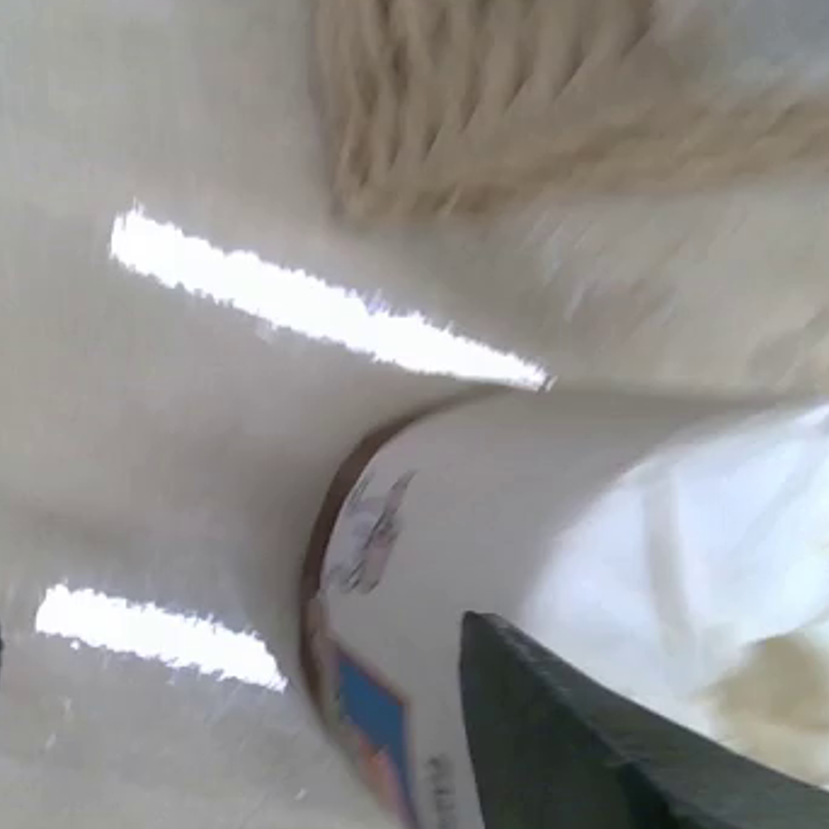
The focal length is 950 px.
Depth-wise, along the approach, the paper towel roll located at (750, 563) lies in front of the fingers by 1.2 cm.
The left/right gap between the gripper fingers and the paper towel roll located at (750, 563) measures 8.6 cm to the right.
